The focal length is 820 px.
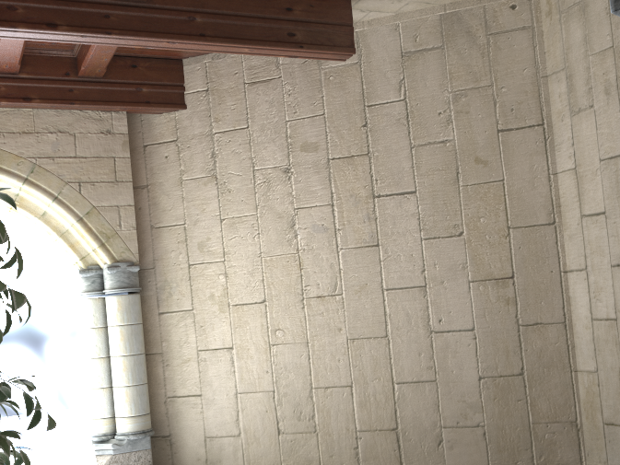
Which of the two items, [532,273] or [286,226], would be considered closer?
[532,273]

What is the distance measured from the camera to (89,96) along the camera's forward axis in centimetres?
630

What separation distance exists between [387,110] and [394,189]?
1.90 feet

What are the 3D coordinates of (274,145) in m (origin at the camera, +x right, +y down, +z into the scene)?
(-0.26, -0.66, 6.29)

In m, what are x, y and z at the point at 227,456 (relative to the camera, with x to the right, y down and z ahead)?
(-0.64, 1.73, 6.26)

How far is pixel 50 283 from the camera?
7915 mm

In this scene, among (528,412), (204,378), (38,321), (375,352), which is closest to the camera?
(528,412)

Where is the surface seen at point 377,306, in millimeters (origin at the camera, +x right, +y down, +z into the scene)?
(490, 537, 5908)

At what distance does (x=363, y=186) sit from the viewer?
6013 mm

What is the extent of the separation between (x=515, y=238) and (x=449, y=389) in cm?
115

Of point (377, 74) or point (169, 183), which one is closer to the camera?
point (377, 74)

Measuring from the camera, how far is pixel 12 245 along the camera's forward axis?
25.7 ft

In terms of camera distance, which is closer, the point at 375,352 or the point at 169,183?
the point at 375,352

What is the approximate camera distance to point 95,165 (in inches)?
251

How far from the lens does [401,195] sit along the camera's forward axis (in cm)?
590

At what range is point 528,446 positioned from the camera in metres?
5.45

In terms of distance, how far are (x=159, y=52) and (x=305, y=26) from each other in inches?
58.9

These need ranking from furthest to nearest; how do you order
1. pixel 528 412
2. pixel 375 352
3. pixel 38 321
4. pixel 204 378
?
pixel 38 321 → pixel 204 378 → pixel 375 352 → pixel 528 412

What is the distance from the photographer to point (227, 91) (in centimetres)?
646

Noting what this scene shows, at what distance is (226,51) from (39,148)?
1817 millimetres

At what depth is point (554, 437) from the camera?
540cm

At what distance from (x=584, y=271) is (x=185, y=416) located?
3.24 meters

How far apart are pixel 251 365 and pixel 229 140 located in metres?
1.74
